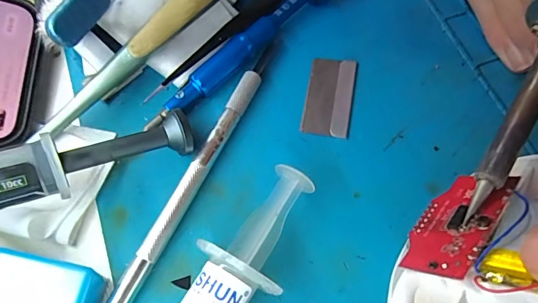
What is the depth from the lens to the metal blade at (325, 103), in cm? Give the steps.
Opposite edges: (335, 60), (323, 136)
Physical size parallel to the image plane ~ 3.2 cm
Apparent size = sqrt((335 - 323)**2 + (136 - 60)**2) = 77 px
Focal length ~ 420 px
Depth = focal length * physical size / apparent size = 420 * 3.2 / 77 = 17.5 cm
